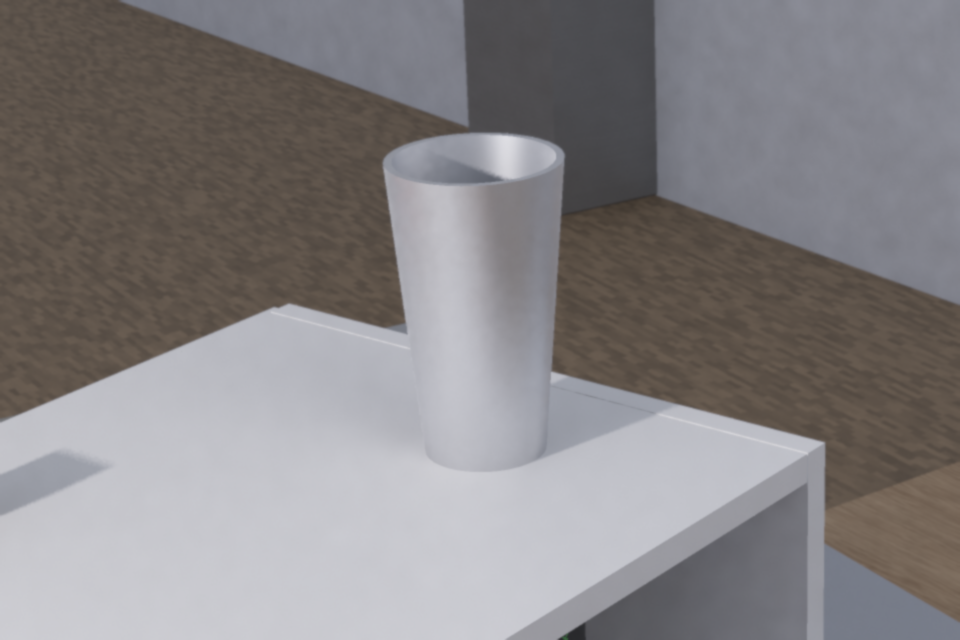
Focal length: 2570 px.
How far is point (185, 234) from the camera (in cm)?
411.5
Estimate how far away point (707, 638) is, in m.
1.020
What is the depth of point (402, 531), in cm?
91.0
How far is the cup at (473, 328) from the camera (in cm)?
96.6
